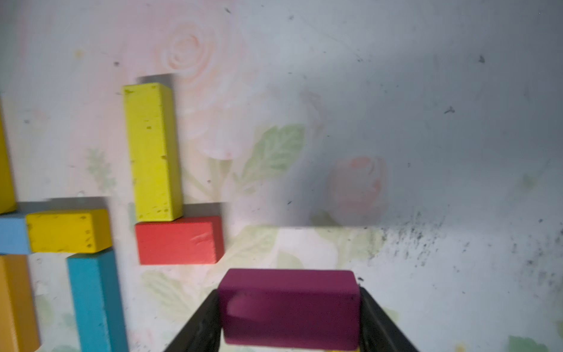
Operator: Q: distance between the magenta block @ [288, 305] and pixel [488, 269] in millimetres?
Robot: It comes to 146 mm.
Operator: The magenta block @ [288, 305] — depth in millimetres?
Robot: The camera is 78 mm from the magenta block @ [288, 305].
Operator: how far away is pixel [193, 295] from the camera in this shot
In millimetres, please.
Robot: Estimated at 162 mm.
Operator: Looking at this photo, what's the depth of pixel [488, 332] in millimetres?
Robot: 136 mm or so.
Operator: Compute the norm of the vector from pixel [108, 264] to pixel [488, 332]. In millimetres, please.
Robot: Somewhere around 286 mm.
